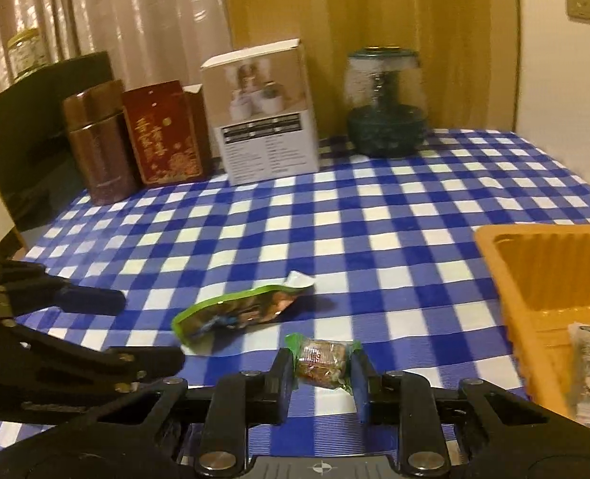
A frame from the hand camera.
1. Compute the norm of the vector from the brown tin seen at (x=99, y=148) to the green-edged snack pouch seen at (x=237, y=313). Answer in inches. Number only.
16.1
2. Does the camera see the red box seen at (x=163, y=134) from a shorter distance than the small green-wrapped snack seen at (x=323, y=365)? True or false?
false
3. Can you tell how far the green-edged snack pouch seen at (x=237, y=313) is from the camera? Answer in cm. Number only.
25.7
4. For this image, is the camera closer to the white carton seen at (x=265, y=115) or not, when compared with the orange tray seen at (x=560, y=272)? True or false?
false
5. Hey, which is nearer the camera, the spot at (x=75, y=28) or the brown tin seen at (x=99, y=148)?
brown tin seen at (x=99, y=148)
